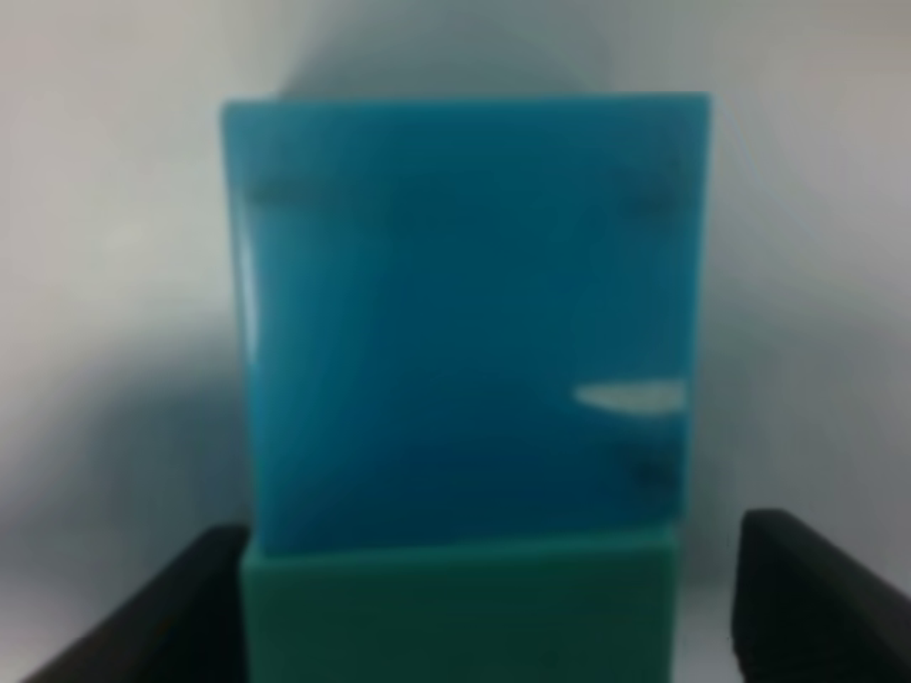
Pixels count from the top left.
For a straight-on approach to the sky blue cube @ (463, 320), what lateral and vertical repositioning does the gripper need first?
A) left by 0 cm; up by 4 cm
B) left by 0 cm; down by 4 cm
A)
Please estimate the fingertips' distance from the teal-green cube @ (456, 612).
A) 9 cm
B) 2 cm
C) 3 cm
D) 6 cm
C)
